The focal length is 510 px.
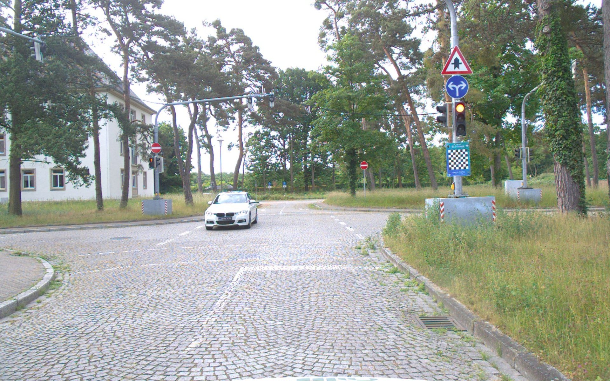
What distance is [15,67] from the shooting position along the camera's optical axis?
25.3m

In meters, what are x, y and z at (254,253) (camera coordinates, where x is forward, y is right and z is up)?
(12.56, -1.37, -1.54)

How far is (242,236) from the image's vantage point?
17292mm

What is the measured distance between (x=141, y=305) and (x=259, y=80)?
53174 millimetres

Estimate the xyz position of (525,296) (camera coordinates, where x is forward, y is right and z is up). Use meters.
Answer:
(5.33, 2.24, -1.08)

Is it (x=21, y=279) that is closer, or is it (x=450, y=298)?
(x=450, y=298)

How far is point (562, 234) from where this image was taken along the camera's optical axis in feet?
34.4

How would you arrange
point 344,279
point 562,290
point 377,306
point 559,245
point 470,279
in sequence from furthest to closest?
point 559,245 → point 344,279 → point 470,279 → point 377,306 → point 562,290

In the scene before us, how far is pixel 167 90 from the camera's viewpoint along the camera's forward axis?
3121cm

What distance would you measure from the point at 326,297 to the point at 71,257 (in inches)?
388

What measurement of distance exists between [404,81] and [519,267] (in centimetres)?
3675

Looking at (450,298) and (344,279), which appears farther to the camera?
(344,279)

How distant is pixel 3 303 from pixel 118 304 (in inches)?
67.2

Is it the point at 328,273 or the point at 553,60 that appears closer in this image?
the point at 328,273

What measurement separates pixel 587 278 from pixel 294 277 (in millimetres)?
4611

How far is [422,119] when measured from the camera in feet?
116

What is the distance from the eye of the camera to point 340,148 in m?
43.1

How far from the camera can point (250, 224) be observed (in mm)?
20933

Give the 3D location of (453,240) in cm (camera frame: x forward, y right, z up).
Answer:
(957, 267, -94)

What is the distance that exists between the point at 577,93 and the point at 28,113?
25329mm

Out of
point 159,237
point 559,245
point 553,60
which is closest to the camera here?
point 559,245

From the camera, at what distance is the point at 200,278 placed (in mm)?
9071

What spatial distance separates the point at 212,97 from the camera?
1278 inches
